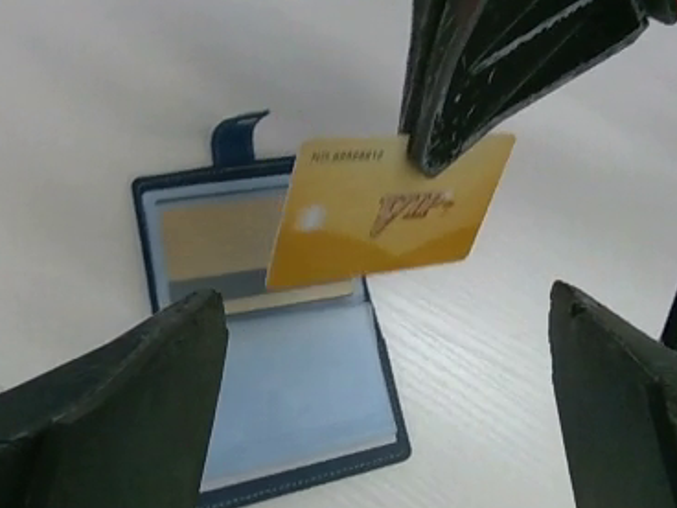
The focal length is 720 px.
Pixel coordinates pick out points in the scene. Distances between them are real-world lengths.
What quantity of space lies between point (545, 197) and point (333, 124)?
0.419 feet

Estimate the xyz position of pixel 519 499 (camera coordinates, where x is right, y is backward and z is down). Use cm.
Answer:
(8.8, -35.1, 11.9)

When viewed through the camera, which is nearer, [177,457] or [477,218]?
[177,457]

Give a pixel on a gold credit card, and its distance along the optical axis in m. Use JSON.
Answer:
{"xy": [390, 212], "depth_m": 0.231}

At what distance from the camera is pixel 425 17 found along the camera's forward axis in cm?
20.1

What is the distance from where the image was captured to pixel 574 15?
0.677ft

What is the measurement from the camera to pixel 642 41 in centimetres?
45.7

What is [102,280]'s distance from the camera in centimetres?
33.6

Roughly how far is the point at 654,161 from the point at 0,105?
14.43 inches

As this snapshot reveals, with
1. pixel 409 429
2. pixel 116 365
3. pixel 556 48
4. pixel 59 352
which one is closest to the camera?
pixel 116 365

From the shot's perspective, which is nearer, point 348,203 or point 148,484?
point 148,484

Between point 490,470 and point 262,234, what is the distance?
159 millimetres

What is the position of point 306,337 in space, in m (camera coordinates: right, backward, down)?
(-0.015, -0.340, 0.039)

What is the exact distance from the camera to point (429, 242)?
24.9 centimetres

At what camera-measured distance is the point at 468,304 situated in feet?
1.229

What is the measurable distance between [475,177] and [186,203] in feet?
0.524

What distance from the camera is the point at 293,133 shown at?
37.9 cm

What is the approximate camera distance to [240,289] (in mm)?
339
